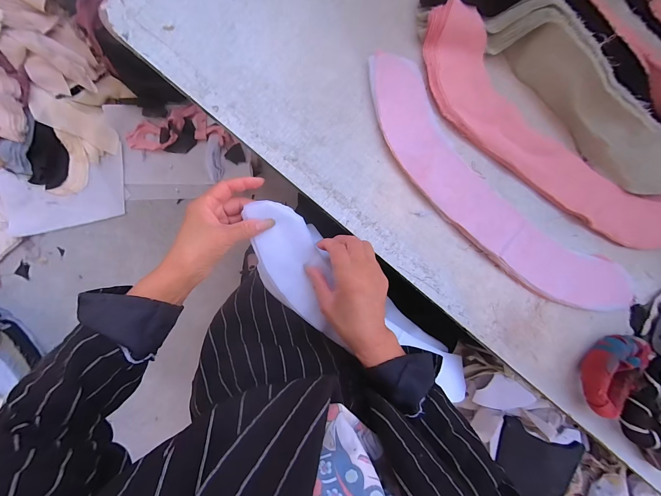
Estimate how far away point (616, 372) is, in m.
0.345
